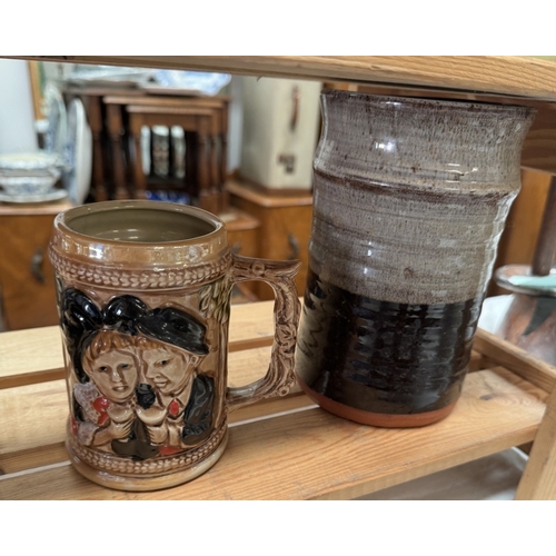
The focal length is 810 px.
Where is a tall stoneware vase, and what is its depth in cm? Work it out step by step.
Pixel: (403, 250)
Edge pixels: (366, 420), (436, 100)
Apparent span = sqrt((436 - 366)^2 + (420 - 100)^2) = 328 px
True span: about 19.8 cm
Distance = focal length * true span / apparent span = 810 * 19.8 / 328 = 48.9 cm
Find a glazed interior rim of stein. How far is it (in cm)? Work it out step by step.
Pixel: (140, 234)
Edge pixels: (56, 229), (225, 236)
Apparent span = sqrt((225 - 56)^2 + (236 - 229)^2) = 169 px
True span: about 9.8 cm
Distance = focal length * true span / apparent span = 810 * 9.8 / 169 = 47.0 cm
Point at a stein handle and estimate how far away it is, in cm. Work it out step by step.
Pixel: (281, 327)
Edge pixels: (267, 397), (275, 261)
Apparent span = sqrt((275 - 267)^2 + (397 - 261)^2) = 136 px
True span: about 8.0 cm
Distance = focal length * true span / apparent span = 810 * 8.0 / 136 = 47.6 cm
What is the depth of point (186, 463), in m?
0.47
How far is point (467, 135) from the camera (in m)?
0.46
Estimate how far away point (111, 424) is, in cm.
44.4
